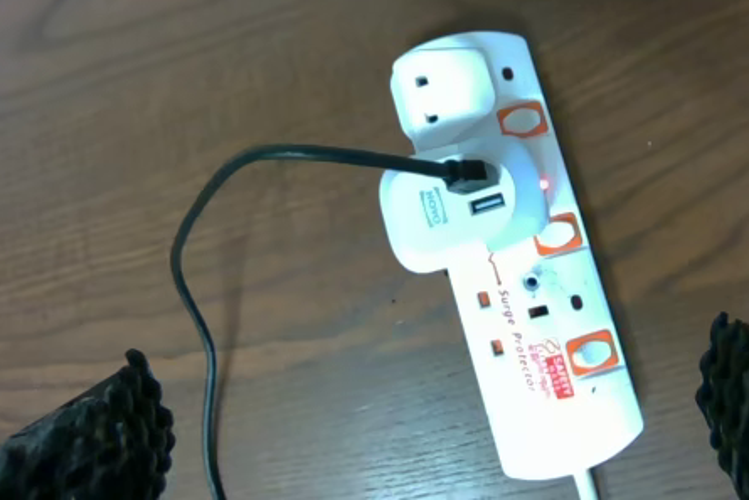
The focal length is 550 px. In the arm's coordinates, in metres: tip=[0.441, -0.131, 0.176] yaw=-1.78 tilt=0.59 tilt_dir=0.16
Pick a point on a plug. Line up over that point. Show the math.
Plug: at (443, 221)
Where the gripper would land: (498, 312)
Offset right in the image ≈ -0.020 m
Offset up in the image ≈ 0.040 m
Image right, in the arm's axes = (cos(yaw), sin(yaw)) = (cos(-1.78), sin(-1.78)) = (-0.208, -0.978)
Image up, in the arm's axes = (-sin(yaw), cos(yaw)) = (0.978, -0.208)
Move = offset right × image right + offset up × image up = -0.020 × (-0.208, -0.978) + 0.040 × (0.978, -0.208) = (0.043, 0.011) m
New position = tip + move = (0.441, -0.131) + (0.043, 0.011) = (0.484, -0.120) m
Length of the move = √(0.043² + 0.011²) = 0.044 m
Lined up before moving (within 0.02 m)? 0.044 ≥ 0.02, so no
